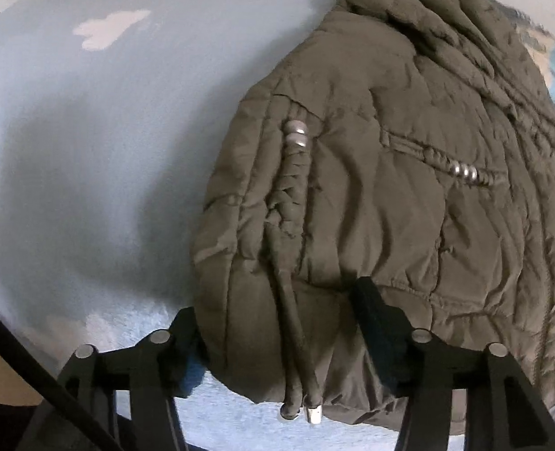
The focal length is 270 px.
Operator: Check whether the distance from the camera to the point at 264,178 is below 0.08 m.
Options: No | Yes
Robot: No
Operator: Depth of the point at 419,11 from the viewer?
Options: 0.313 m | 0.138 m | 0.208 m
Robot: 0.208 m
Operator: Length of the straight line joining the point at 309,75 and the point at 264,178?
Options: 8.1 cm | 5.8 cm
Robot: 8.1 cm
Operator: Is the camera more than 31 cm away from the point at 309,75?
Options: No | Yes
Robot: No
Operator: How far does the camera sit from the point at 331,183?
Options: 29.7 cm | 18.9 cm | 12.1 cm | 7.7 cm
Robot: 12.1 cm
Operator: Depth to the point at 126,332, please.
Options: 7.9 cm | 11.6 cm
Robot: 11.6 cm
